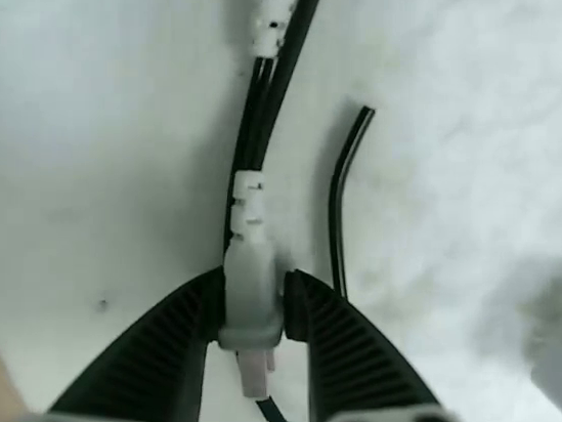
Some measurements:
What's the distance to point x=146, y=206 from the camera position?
12.0 cm

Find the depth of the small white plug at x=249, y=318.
11.7 cm

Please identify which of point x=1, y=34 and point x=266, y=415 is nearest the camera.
Point x=1, y=34

